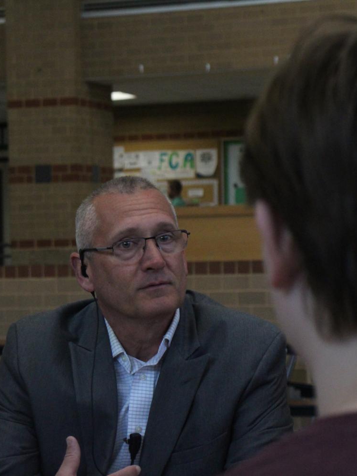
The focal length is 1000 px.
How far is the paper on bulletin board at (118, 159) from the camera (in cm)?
1600.0
